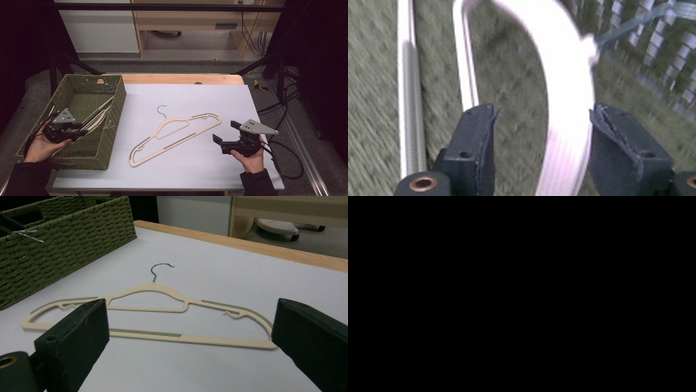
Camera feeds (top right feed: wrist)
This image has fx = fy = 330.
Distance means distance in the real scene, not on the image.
spatial distance the point at [351, 133] to the point at [434, 185] - 18.4 centimetres
spatial distance the point at [353, 57] to the point at [470, 160] - 21.8 centimetres
spatial distance the point at [516, 81] to the point at [428, 165] - 8.0 centimetres
nearer item, the point at [428, 165] vs the point at [422, 8] - the point at [428, 165]
the point at [434, 185] vs the point at [353, 57] nearer - the point at [434, 185]
depth of the point at [470, 160] - 7.3 centimetres
